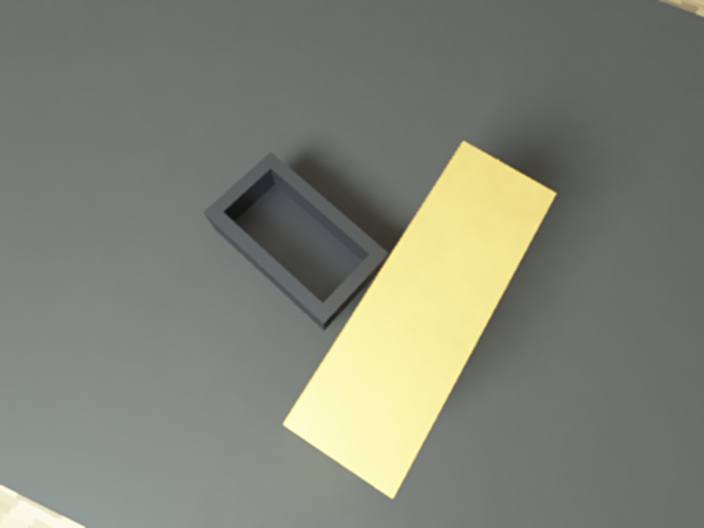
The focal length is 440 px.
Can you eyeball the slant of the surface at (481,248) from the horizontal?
0°

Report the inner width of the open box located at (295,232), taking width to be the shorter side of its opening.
0.043 metres

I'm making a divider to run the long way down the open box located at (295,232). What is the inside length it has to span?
0.087 metres

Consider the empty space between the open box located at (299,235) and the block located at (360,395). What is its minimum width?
0.005 metres

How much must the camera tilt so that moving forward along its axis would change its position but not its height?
73°

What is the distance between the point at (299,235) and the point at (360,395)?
0.146 metres

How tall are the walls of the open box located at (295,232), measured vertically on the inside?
0.023 metres

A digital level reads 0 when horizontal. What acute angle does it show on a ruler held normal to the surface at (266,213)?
90°

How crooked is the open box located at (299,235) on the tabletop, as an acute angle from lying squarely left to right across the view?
42°

